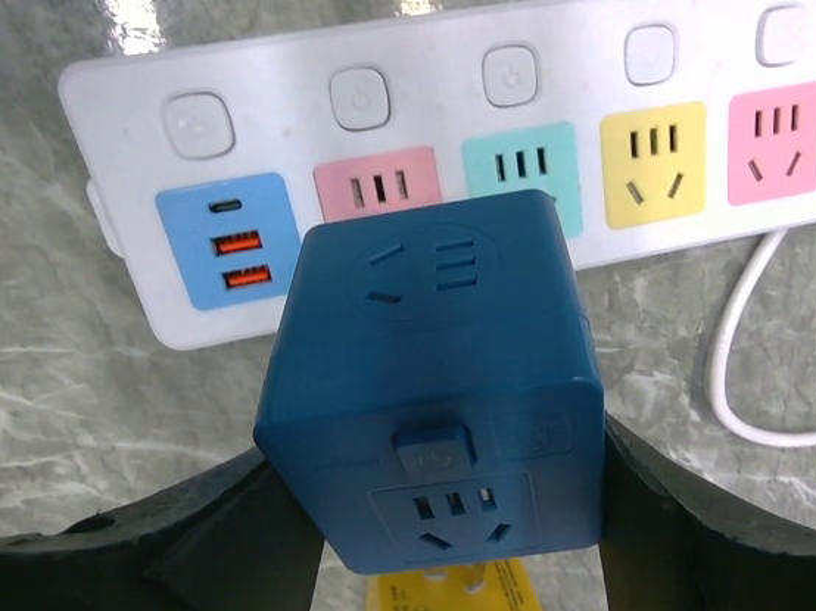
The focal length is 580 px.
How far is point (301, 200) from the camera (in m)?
0.160
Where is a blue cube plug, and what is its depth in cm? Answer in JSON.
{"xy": [430, 418], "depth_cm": 9.5}
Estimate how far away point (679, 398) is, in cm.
25.6
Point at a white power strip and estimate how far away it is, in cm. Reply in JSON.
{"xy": [430, 89], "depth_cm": 15.7}
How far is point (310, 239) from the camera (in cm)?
12.7
